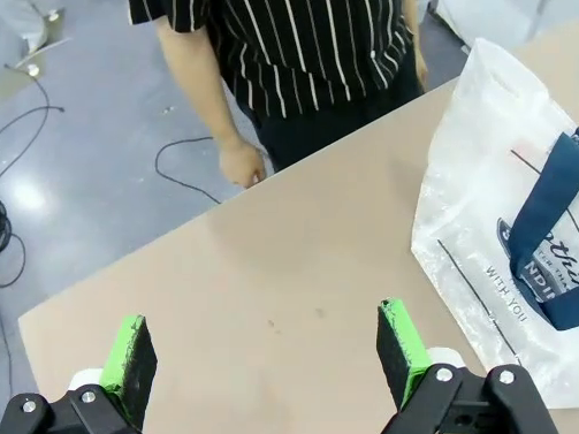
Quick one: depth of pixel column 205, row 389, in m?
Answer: 0.445
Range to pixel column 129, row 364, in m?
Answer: 0.106
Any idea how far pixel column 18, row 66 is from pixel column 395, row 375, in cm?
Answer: 276.8
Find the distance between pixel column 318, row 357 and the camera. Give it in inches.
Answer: 17.8
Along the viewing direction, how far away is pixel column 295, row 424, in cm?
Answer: 42.2
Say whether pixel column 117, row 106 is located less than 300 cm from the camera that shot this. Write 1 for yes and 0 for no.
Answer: 1
